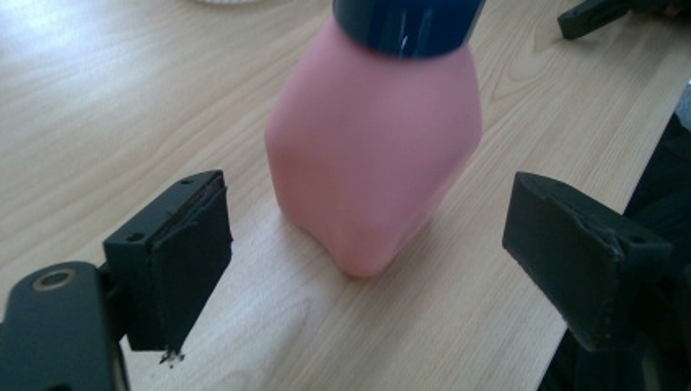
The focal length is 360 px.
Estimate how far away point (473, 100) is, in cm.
11.2
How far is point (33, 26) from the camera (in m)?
0.25
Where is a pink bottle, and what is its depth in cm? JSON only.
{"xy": [375, 137], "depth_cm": 10.4}
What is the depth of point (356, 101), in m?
0.10
